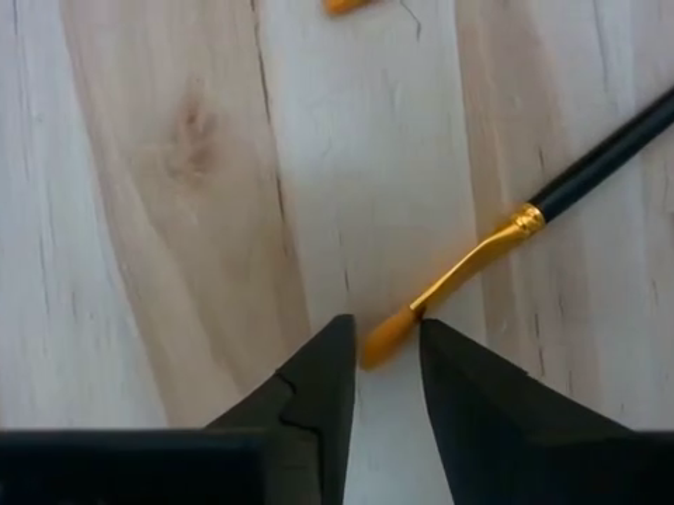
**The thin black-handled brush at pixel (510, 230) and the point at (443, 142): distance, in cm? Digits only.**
2.7

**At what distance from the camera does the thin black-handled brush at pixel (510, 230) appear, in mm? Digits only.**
108

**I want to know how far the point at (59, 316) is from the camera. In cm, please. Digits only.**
9.8

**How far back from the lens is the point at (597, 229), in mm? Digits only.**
110

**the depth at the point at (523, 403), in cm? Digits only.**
6.4

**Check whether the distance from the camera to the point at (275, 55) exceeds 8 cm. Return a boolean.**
True

